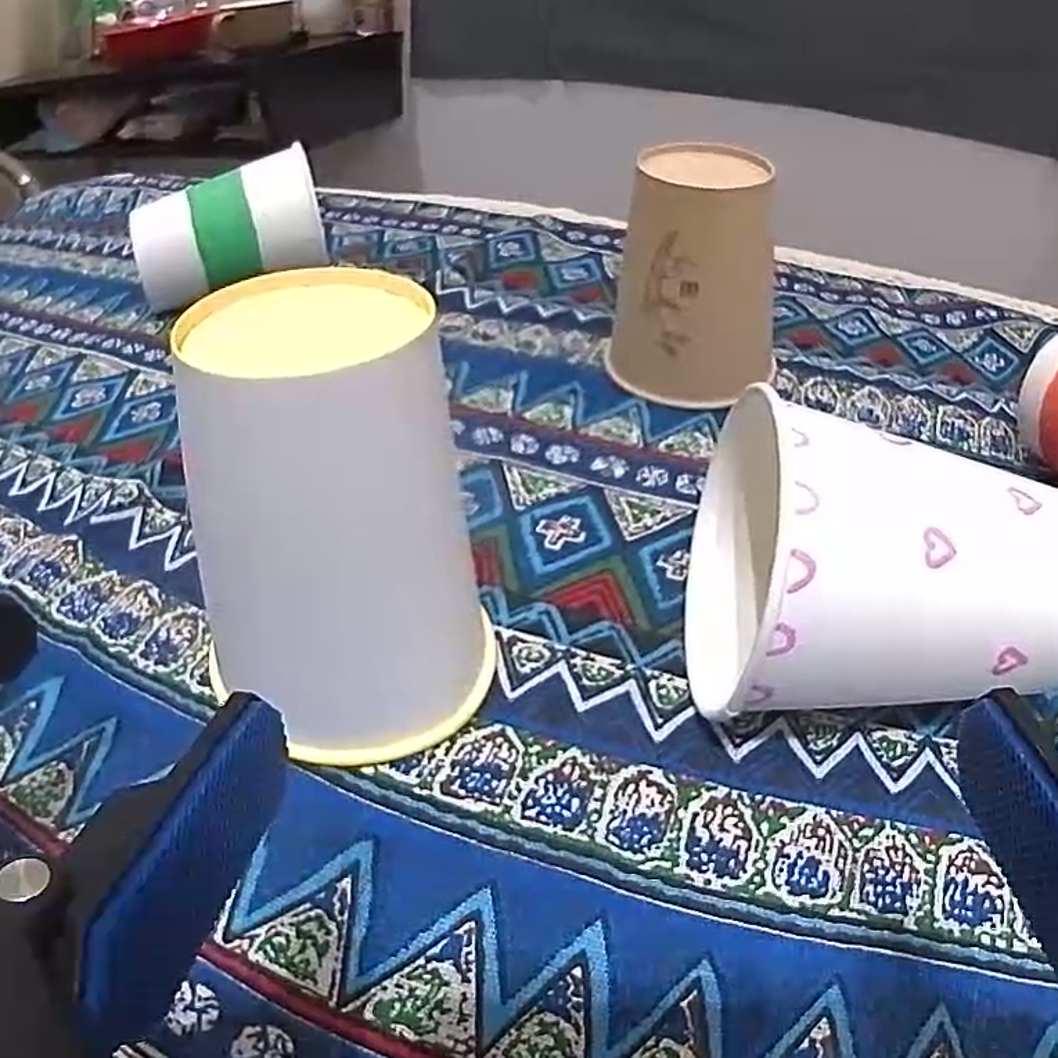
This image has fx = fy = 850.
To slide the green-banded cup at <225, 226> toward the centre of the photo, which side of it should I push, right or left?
Left.
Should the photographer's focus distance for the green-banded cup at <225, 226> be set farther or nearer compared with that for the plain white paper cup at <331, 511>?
Farther.
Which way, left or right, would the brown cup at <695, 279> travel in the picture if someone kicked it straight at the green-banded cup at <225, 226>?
Left.
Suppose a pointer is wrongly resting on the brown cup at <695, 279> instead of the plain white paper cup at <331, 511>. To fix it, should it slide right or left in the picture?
Left.
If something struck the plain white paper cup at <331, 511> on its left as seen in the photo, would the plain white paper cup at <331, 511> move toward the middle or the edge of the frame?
The middle.
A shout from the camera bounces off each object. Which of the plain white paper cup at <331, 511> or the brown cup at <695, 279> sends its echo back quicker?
The plain white paper cup.
